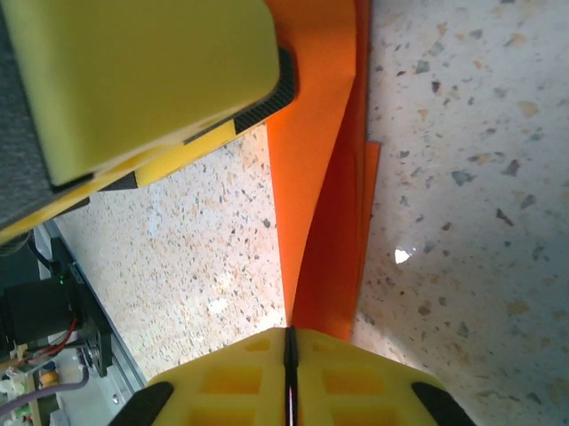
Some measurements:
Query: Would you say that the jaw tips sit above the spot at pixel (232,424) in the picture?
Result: Yes.
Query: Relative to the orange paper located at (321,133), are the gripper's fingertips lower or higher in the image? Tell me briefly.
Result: In the image, the gripper's fingertips appear lower than the orange paper located at (321,133).
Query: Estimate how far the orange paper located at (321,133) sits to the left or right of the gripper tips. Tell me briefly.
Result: Looks like 0.8 centimetres right.
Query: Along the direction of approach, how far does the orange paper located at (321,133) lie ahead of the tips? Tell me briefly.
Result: Around 3.0 centimetres to go.
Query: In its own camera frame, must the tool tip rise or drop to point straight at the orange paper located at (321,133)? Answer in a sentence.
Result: Go up.
